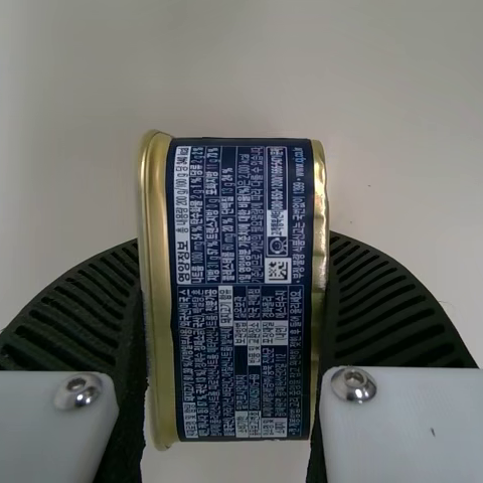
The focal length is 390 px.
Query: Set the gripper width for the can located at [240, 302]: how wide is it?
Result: 46 mm
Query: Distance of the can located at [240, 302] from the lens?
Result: 100 mm
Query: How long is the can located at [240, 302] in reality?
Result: 81 mm
